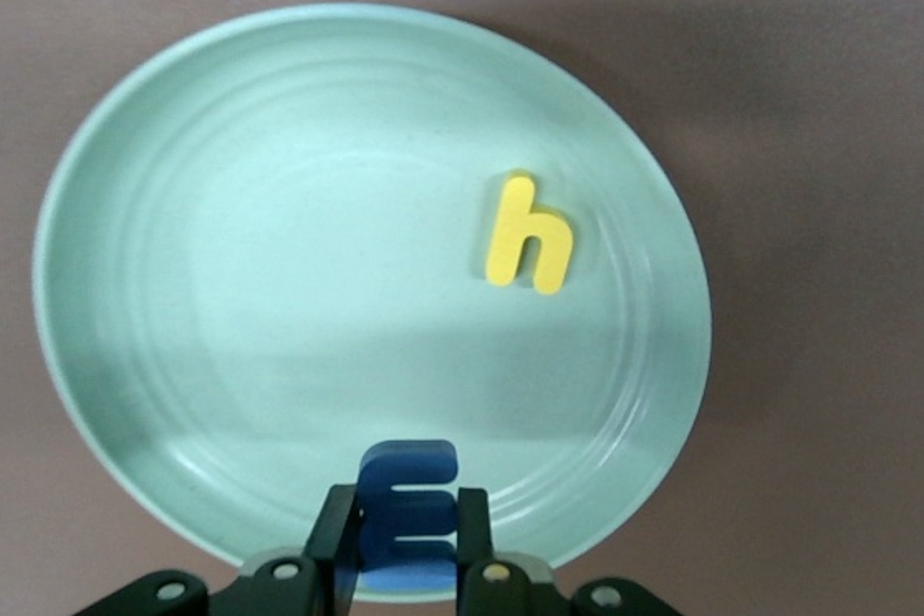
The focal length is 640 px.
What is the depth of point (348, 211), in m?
0.20
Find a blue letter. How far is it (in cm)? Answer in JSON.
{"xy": [406, 514], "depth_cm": 14.8}
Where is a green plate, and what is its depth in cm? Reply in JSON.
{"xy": [244, 312], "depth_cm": 21.3}
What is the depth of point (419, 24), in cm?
15.1
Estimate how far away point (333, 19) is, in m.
0.15
